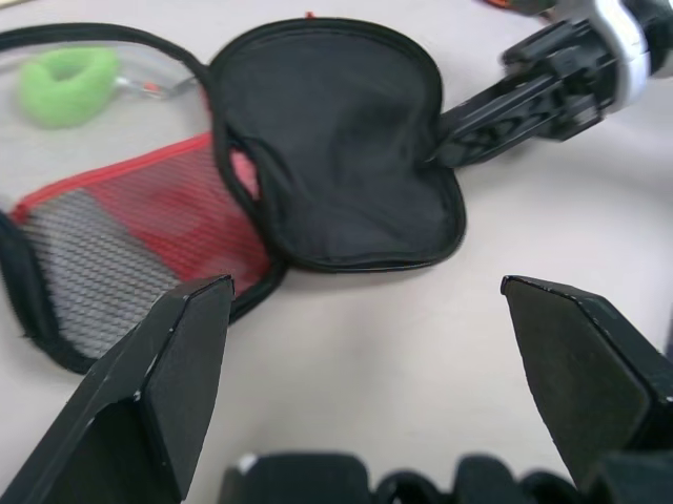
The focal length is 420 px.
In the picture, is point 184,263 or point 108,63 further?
point 108,63

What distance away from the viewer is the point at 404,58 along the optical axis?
0.299m

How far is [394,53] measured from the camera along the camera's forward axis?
301mm

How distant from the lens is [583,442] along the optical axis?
7.2 cm

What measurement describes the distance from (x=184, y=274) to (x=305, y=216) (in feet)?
0.225

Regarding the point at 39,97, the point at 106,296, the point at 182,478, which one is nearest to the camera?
the point at 182,478

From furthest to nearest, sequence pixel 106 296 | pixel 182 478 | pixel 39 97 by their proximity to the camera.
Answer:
pixel 39 97 → pixel 106 296 → pixel 182 478

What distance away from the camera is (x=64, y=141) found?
24.1cm

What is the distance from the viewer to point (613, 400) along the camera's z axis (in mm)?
65

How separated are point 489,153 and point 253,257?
14.3 centimetres

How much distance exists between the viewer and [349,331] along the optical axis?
0.642 ft

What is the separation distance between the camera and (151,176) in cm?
21.5

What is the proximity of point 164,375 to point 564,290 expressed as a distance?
0.075 metres

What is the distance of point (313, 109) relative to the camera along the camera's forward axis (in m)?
0.265

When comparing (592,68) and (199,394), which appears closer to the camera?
(199,394)

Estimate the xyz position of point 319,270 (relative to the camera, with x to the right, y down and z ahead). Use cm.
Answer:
(-0.9, 0.8, 21.2)

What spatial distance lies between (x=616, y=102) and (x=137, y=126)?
0.272 metres

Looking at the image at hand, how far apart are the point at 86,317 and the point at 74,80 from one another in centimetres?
16.4

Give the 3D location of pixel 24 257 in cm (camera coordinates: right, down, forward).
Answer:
(-13.4, 0.2, 17.7)

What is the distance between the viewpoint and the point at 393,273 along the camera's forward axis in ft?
0.711

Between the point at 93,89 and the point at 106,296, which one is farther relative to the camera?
the point at 93,89

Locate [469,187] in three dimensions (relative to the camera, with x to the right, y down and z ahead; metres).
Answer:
(0.082, -0.041, 0.256)

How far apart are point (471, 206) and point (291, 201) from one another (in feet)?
0.351
